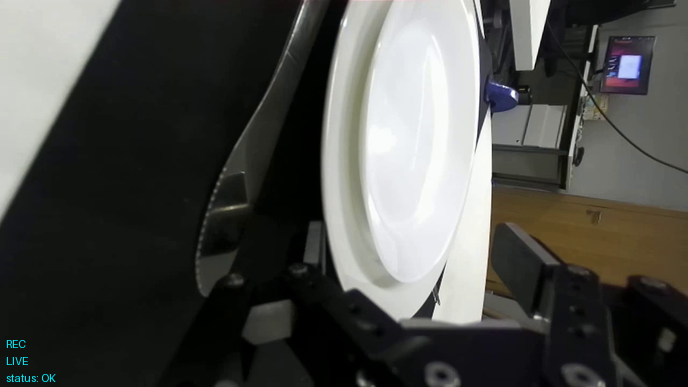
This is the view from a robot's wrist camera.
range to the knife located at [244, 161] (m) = 0.14
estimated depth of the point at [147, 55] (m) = 0.11
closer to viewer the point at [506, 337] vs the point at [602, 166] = point at [506, 337]
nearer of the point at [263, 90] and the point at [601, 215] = point at [263, 90]
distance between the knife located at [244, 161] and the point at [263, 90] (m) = 0.03
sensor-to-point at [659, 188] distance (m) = 3.13
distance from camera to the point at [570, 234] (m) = 3.29
